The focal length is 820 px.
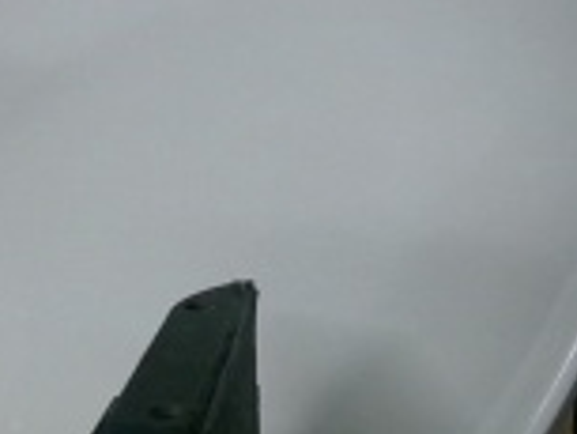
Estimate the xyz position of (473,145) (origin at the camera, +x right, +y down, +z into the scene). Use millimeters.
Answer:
(31, -12, 136)

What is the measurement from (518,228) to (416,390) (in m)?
0.028

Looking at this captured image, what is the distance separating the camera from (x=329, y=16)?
7.00 inches

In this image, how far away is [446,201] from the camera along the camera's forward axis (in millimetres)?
135

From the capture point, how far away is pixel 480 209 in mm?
126

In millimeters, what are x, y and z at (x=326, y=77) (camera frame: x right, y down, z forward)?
(8, -29, 174)

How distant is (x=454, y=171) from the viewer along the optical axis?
137 mm

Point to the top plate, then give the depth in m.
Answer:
(175, 118), 0.192 m

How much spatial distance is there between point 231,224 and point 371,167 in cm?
3.3

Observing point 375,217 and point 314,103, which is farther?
point 314,103

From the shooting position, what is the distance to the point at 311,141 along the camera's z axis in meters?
0.170

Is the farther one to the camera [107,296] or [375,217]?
[107,296]

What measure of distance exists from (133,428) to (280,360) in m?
0.064

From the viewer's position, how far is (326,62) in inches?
6.89

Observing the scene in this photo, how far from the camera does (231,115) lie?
0.605 feet

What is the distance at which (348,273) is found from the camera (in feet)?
0.464

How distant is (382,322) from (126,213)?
79 millimetres
